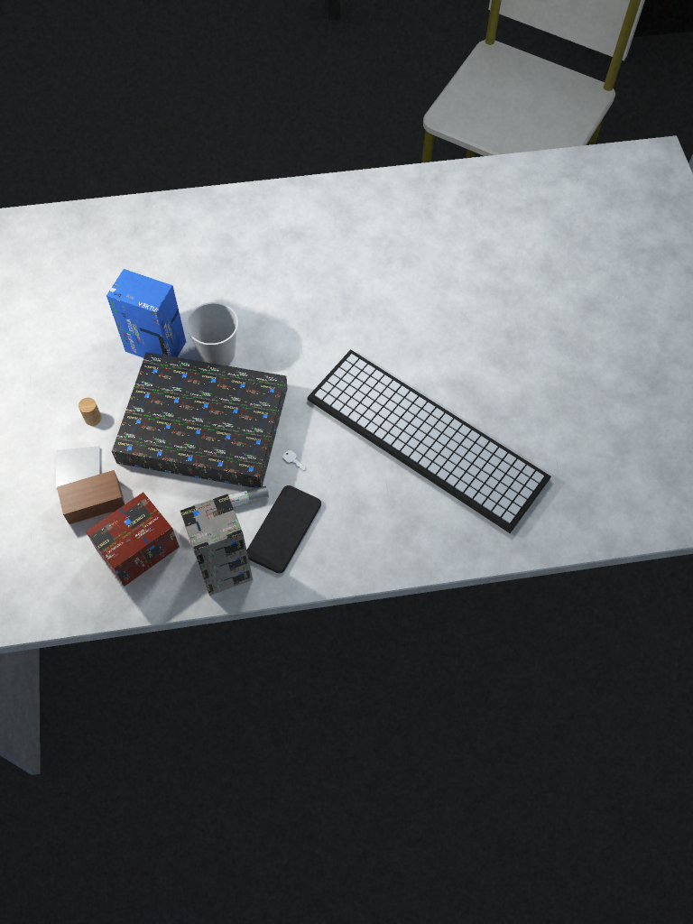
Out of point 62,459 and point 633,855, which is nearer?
point 62,459

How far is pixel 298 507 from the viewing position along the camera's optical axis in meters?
1.633

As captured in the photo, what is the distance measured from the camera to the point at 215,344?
1682 mm

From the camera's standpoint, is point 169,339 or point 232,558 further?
point 169,339

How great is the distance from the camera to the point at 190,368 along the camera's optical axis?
1716 millimetres

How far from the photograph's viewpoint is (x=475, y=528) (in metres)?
1.628

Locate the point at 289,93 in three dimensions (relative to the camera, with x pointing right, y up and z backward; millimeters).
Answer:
(-203, 1305, -3401)

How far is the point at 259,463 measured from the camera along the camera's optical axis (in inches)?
64.15

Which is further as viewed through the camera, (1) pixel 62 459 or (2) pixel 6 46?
(2) pixel 6 46

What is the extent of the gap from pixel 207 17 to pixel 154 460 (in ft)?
8.391

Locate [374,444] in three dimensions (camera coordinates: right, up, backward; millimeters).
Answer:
(50, 31, -1698)

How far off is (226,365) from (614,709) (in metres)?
1.377

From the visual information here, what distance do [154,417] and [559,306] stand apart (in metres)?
0.793

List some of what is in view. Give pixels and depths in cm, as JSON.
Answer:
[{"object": "tile", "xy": [77, 464], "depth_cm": 166.7}]

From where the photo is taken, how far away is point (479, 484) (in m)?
1.648

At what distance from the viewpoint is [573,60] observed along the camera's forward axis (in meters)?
3.495

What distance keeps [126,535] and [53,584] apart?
0.529ft

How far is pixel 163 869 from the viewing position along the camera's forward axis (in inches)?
87.74
